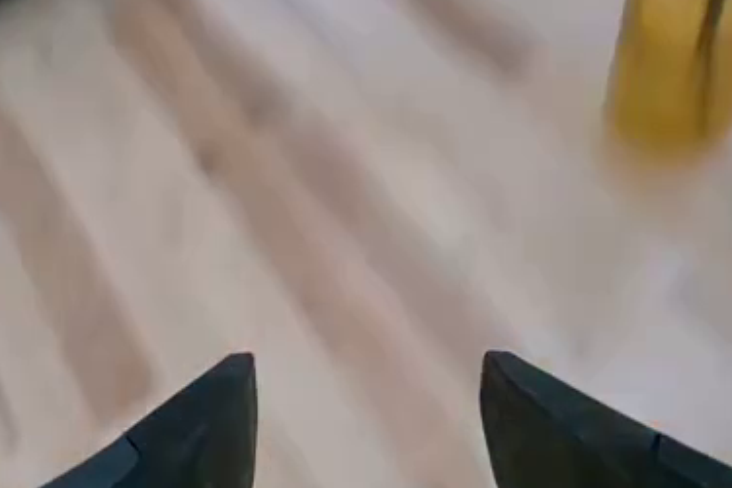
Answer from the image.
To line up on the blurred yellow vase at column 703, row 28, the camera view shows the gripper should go up.
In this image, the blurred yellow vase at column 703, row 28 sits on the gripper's right.
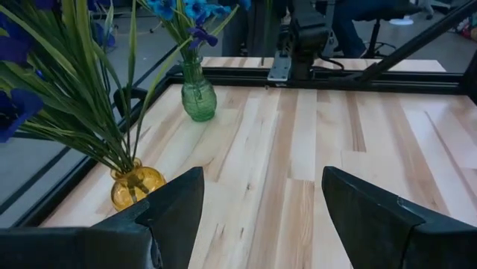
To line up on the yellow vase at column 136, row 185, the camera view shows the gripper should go down.
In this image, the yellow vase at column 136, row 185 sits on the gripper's left.
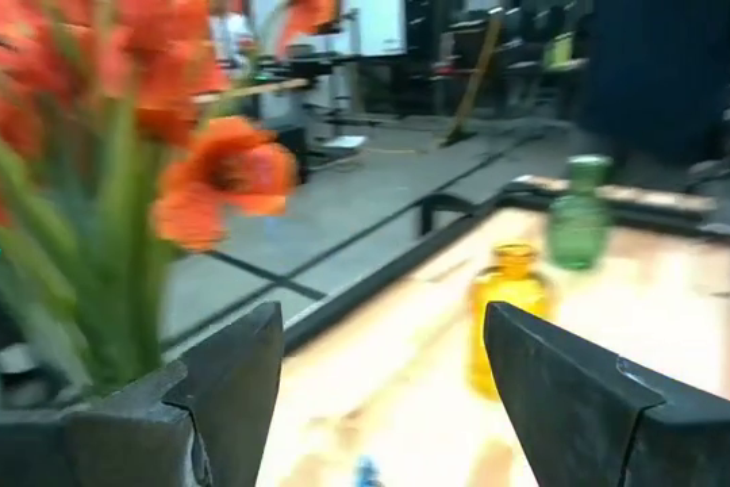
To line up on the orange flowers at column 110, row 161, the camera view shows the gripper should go up.
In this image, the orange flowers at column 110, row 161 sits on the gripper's left.
